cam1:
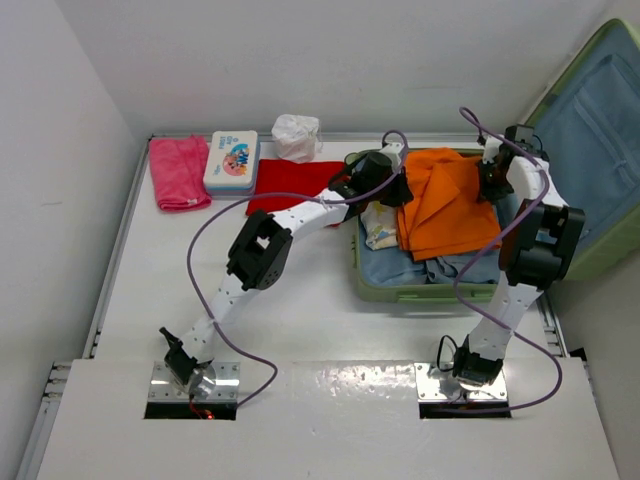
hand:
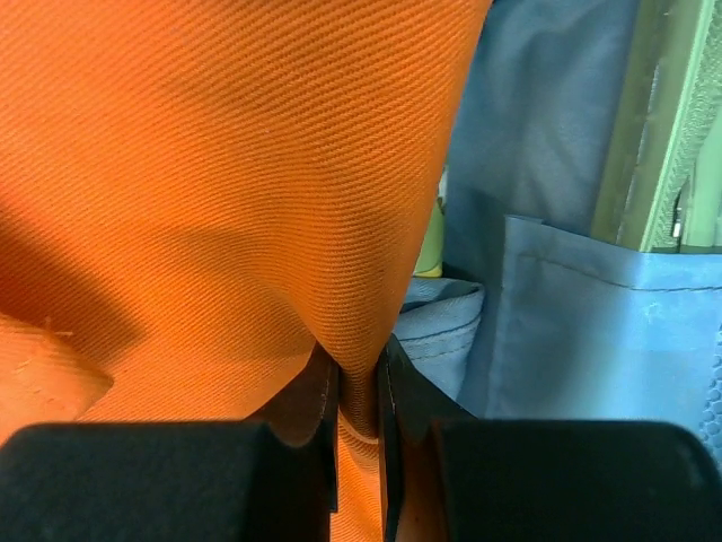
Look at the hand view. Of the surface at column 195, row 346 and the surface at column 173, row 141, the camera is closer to the surface at column 173, row 141.
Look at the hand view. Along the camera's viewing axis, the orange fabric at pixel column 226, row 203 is 10.2 centimeters out.
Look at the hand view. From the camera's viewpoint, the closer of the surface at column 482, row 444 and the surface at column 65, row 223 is the surface at column 482, row 444.
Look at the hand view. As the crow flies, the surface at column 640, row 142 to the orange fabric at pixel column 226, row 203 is 10.6 centimeters.
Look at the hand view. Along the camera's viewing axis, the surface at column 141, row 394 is 13.2 centimeters out.
